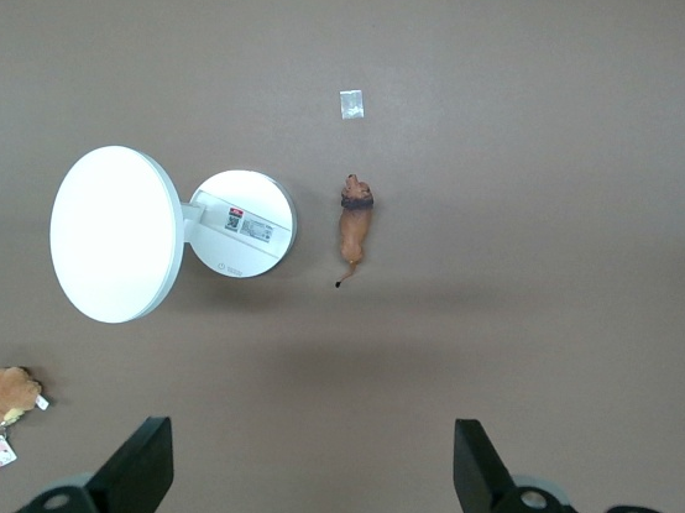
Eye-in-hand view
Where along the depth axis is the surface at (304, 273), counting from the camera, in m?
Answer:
Around 0.556 meters.
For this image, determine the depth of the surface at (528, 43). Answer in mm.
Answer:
Around 508 millimeters.
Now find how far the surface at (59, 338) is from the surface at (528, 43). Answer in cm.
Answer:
Around 63.8 centimeters.
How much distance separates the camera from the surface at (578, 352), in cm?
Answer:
Around 55.5 centimeters.
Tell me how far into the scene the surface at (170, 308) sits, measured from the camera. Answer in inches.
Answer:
Around 22.4 inches.
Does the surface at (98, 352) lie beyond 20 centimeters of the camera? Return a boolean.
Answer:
True
